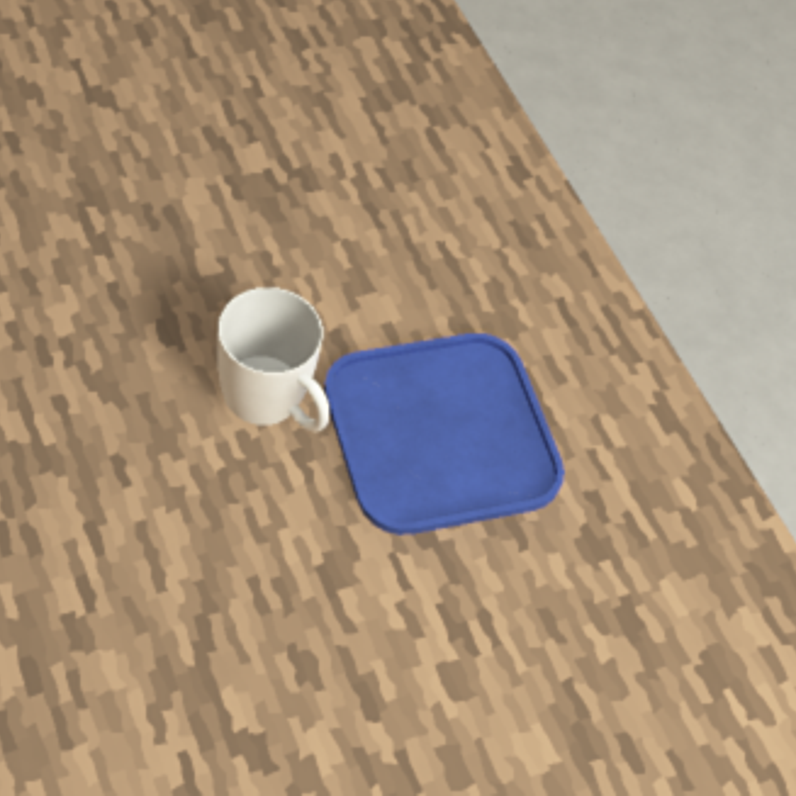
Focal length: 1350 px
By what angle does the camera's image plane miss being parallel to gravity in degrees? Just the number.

57

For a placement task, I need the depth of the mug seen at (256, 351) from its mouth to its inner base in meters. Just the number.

0.090

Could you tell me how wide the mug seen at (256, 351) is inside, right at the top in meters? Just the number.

0.081

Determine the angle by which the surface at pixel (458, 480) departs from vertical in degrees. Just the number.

90

